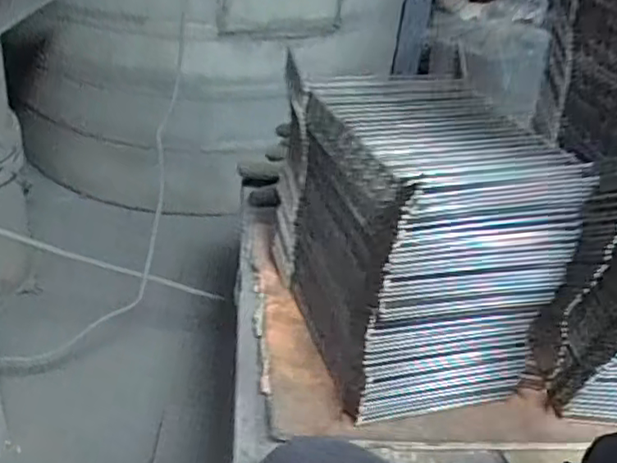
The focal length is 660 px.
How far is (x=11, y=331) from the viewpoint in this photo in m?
1.412

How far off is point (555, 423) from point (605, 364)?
0.289 feet

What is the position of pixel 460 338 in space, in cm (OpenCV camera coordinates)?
(14.9, 10.5, 65.1)

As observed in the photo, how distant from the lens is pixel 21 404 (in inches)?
45.96

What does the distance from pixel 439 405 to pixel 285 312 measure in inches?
8.29

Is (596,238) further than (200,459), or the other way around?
(200,459)

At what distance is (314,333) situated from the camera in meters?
0.758

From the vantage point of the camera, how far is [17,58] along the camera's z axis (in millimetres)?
1564

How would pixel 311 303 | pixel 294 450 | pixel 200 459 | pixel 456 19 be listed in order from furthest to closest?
pixel 456 19 → pixel 200 459 → pixel 311 303 → pixel 294 450

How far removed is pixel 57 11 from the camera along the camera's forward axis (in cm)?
150.3

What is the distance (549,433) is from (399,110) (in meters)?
0.383

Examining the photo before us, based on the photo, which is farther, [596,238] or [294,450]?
[596,238]

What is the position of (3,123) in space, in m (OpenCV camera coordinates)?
(-0.597, -0.211, 1.266)

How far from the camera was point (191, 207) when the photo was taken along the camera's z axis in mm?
1727

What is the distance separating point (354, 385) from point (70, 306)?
3.262 feet

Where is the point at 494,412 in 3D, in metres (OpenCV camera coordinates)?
(0.200, 0.195, 0.717)

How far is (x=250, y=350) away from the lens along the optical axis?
2.435ft

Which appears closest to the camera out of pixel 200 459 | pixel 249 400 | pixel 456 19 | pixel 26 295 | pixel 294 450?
pixel 294 450

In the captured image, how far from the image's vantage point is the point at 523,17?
2.093 metres

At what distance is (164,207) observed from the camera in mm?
1718

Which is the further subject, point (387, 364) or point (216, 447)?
point (216, 447)

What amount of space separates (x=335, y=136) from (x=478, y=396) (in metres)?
0.316

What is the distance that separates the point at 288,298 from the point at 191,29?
0.900 meters
